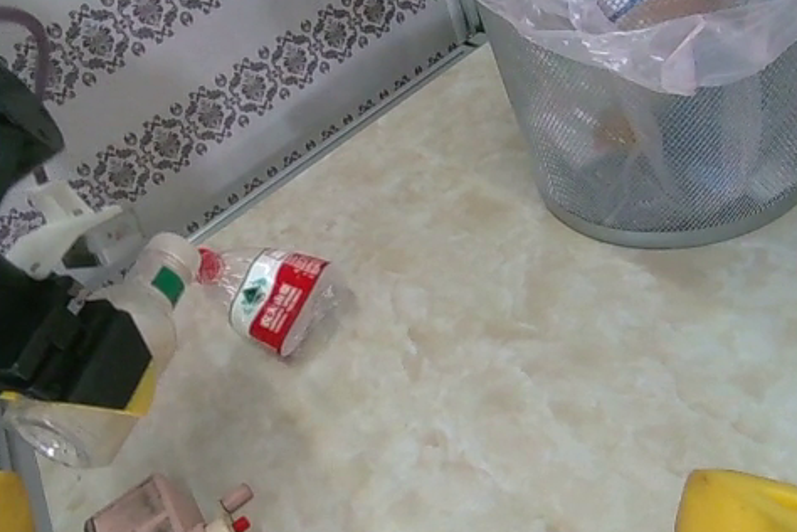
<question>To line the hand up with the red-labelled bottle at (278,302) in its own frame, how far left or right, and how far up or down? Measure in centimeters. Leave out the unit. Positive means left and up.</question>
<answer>(5.6, -18.5)</answer>
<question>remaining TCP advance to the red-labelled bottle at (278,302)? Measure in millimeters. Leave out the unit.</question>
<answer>380</answer>
